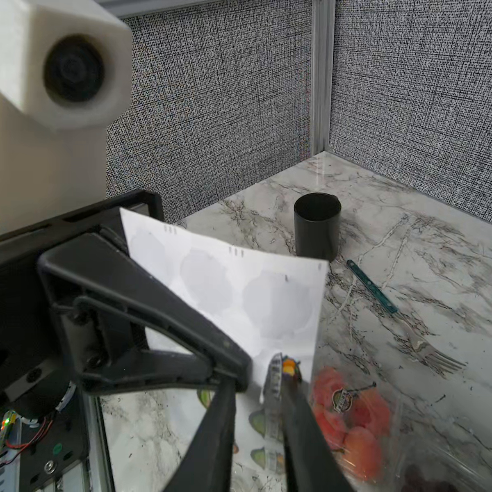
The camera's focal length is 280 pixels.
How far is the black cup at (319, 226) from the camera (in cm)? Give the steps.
True size ~ 7.6 cm
Edge pixels: (294, 224), (339, 228)
Size in the image = sqrt((339 - 294)**2 + (228 - 224)**2) = 45 px
Distance = focal length * true size / size in the image = 280 * 7.6 / 45 = 47.3 cm
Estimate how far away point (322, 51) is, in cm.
72.7
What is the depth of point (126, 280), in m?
0.098
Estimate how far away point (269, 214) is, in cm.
65.9
